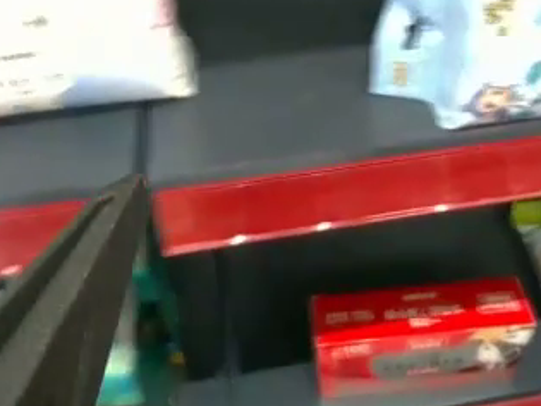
**Question:** What is the real-world size of the red box at its longest, in cm?
**Answer:** ~23.5 cm.

**Question:** Let me know the depth of the red box. (in cm)
**Answer:** ~59.5 cm.

